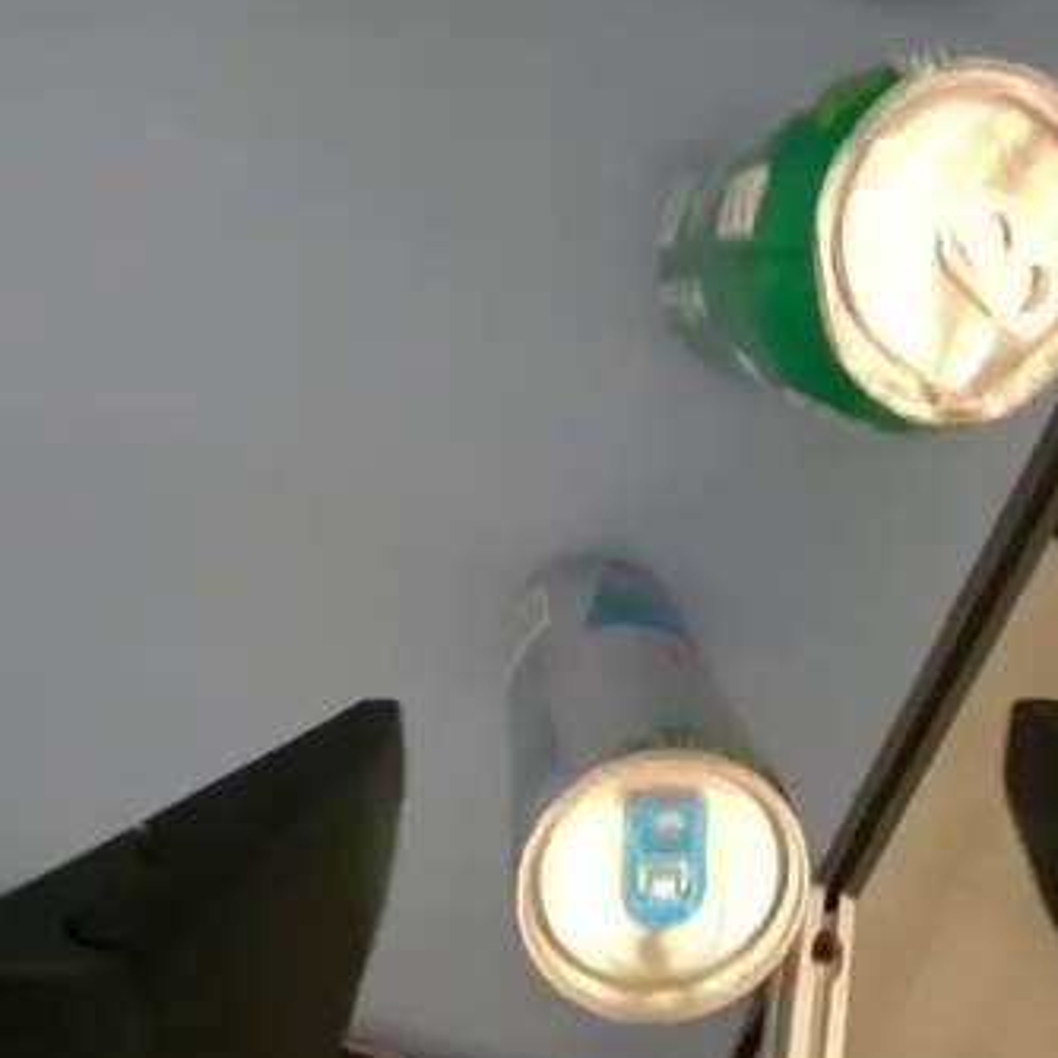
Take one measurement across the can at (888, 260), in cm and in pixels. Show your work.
Actual size ≈ 5.9 cm
Opposite edges: (888, 64), (888, 429)
Apparent size = 429 − 64 = 365 px
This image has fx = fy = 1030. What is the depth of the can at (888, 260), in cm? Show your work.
Depth = focal length × actual size / apparent size = 1030 × 5.9 / 365 = 16.6 cm
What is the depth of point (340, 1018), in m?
0.089
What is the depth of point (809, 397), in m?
0.190
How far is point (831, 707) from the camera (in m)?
0.331
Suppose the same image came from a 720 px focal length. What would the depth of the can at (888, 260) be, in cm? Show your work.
Depth = focal length × actual size / apparent size = 720 × 5.9 / 365 = 11.6 cm
